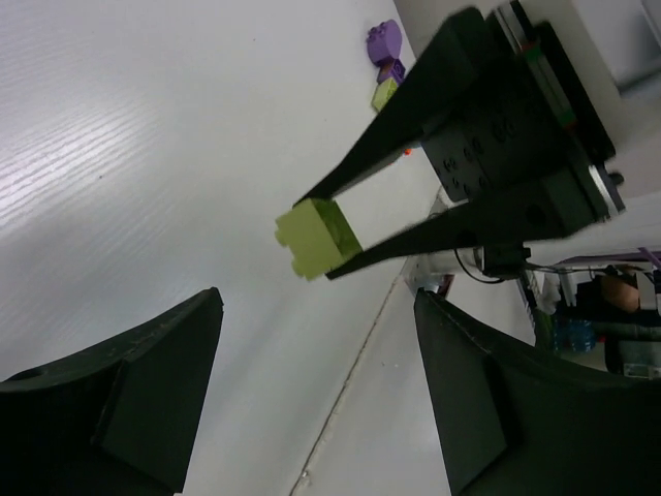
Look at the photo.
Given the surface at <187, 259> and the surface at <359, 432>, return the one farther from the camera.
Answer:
surface at <359, 432>
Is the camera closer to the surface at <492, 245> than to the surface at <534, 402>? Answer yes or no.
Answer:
No
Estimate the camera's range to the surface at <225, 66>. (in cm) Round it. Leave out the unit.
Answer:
37
